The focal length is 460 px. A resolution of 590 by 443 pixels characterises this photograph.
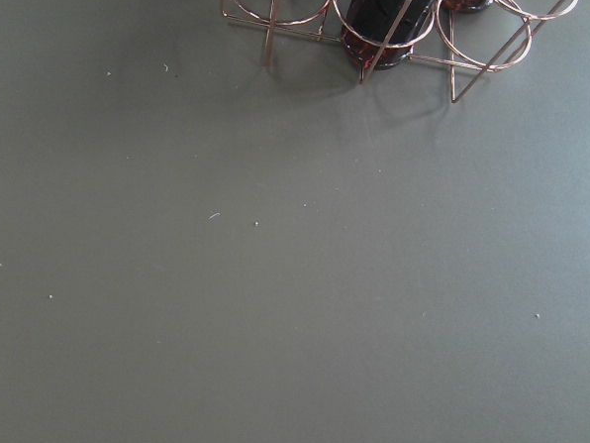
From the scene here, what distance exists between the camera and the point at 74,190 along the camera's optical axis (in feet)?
1.130

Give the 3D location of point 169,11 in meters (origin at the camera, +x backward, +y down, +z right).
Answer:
(-0.404, -0.185, -0.110)

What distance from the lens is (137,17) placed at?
39.6 cm

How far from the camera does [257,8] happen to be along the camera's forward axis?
421 mm

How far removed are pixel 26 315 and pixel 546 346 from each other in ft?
1.297

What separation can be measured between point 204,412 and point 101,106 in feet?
0.809

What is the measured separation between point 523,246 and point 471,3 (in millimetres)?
245

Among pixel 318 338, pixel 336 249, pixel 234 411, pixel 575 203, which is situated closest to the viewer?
pixel 234 411

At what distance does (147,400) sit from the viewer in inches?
12.30

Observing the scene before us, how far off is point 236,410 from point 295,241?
0.427 ft

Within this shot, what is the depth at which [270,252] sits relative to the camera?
1.171ft

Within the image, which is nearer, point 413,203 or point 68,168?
point 68,168

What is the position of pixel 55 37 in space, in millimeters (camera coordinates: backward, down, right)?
(-378, -152, -197)

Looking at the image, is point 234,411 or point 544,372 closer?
point 234,411

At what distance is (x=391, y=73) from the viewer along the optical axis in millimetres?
426

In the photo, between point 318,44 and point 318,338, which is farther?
point 318,44

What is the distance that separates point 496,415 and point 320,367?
0.142 m

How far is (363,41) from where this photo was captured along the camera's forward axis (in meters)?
0.378

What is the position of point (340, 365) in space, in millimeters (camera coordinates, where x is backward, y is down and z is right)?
(-342, 106, 33)

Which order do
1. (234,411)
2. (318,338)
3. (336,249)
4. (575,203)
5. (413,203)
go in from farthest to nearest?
(575,203) > (413,203) > (336,249) > (318,338) > (234,411)

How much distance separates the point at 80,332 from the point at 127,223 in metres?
0.083

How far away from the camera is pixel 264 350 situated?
0.336 metres

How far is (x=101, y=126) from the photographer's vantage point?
0.362 m
